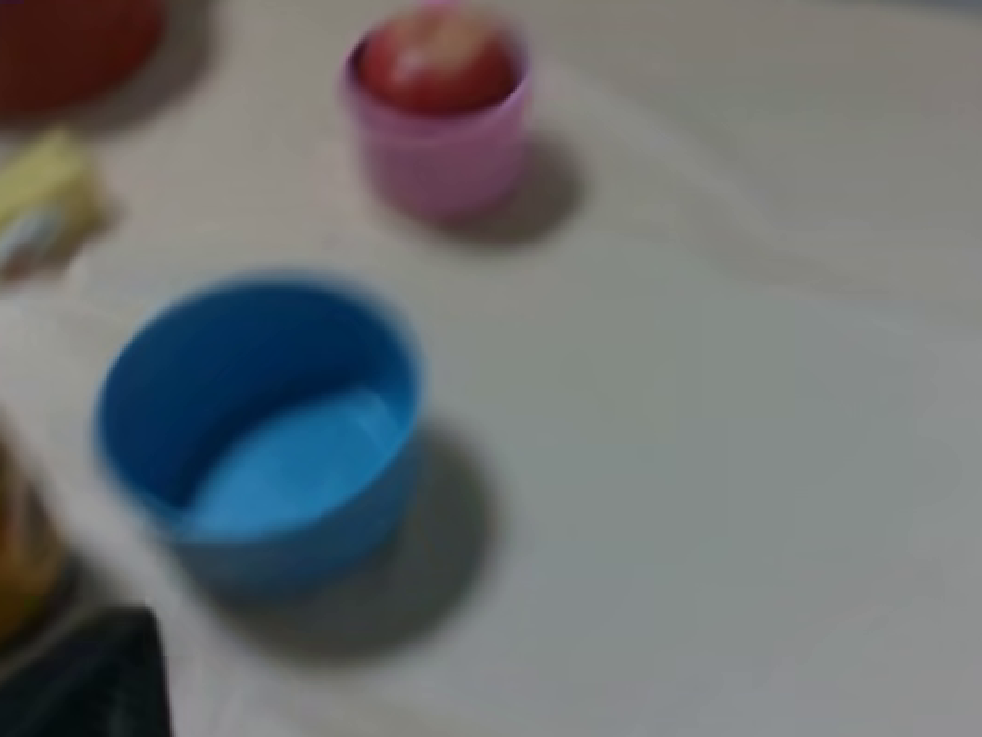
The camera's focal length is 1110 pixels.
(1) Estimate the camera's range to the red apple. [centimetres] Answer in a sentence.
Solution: The distance from the camera to the red apple comes out to 48.7 centimeters.
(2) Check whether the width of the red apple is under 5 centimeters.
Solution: Nope
